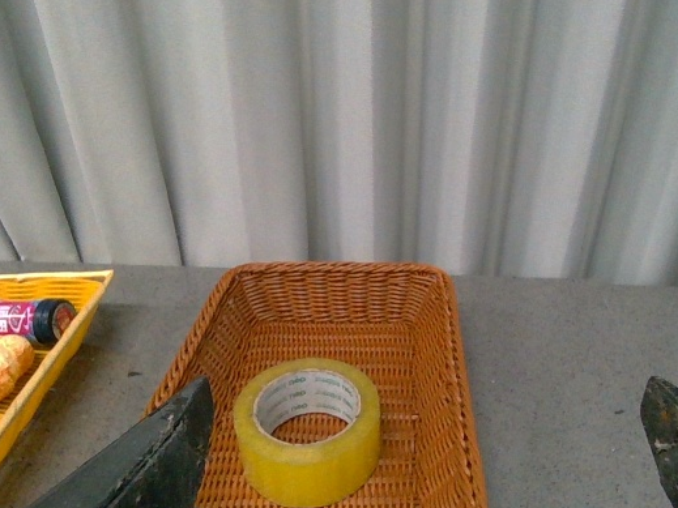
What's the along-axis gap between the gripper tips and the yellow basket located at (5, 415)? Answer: To be level with the yellow basket located at (5, 415), the gripper must still advance 21.7 centimeters.
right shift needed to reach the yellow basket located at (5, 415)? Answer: No.
